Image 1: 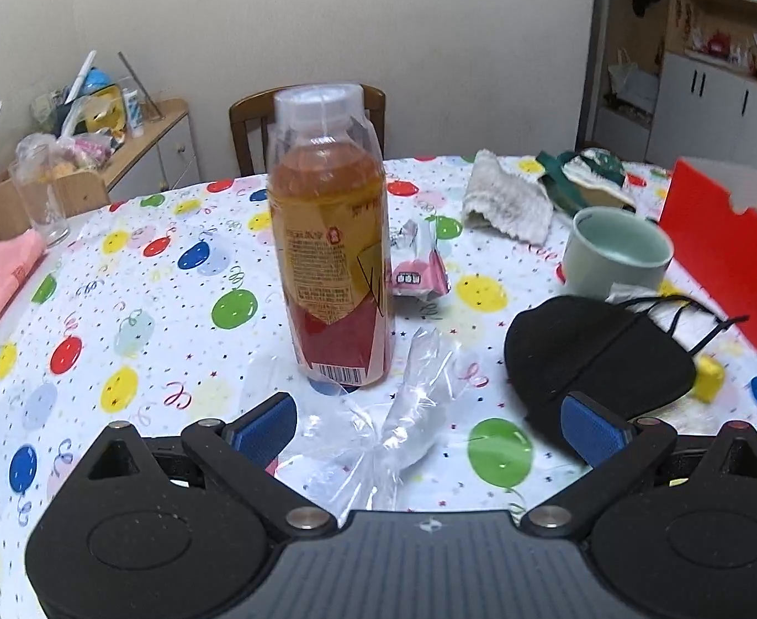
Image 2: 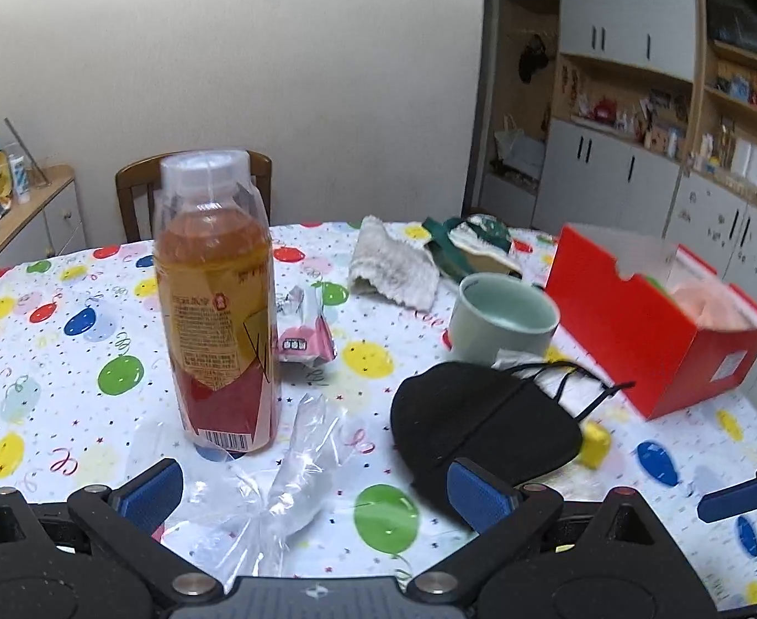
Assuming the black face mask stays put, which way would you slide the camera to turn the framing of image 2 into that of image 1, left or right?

left

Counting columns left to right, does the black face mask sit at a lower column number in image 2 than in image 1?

yes

